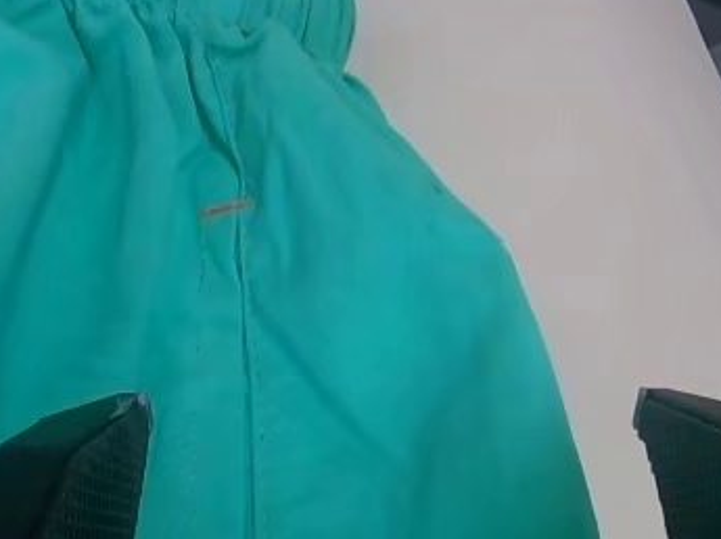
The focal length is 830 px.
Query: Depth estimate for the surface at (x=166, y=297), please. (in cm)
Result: It's roughly 14.4 cm from the lens.
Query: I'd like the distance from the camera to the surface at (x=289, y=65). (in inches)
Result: It's roughly 6.6 in from the lens.
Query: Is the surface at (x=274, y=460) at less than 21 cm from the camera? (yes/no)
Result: Yes
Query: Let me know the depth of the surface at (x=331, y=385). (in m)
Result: 0.135 m or so.
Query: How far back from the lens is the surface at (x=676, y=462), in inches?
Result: Looks like 3.8 in.
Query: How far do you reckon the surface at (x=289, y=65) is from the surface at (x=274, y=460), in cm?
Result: Looks like 8.0 cm.
